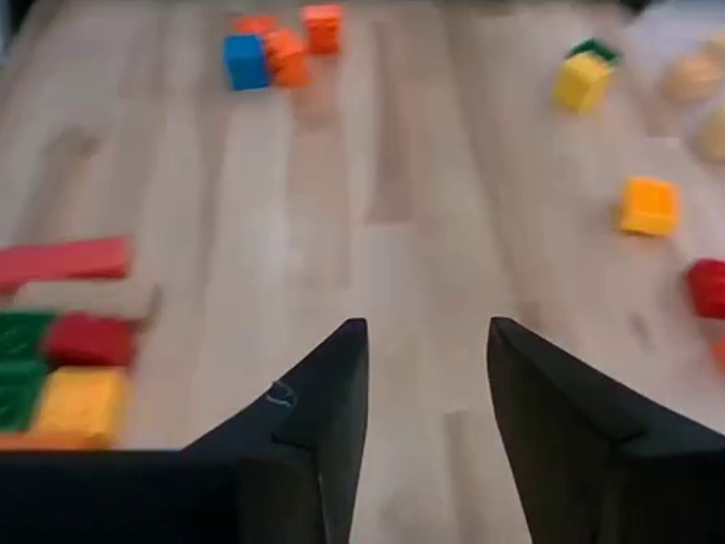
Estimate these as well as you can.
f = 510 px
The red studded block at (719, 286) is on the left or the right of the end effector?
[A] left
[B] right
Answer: B
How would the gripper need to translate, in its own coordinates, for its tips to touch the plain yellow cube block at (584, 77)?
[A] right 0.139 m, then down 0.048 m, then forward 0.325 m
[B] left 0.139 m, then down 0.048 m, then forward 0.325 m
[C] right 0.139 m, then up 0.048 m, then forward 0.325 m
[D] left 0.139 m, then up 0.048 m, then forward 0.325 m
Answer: C
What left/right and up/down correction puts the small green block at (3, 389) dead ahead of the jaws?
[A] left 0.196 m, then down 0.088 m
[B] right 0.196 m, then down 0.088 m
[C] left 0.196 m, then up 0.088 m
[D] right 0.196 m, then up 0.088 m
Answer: A
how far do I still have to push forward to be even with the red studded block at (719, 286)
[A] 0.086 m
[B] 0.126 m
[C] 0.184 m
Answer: C
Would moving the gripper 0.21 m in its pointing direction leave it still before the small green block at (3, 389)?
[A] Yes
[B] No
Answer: B
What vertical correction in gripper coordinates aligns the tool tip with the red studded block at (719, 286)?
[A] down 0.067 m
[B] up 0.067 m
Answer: A
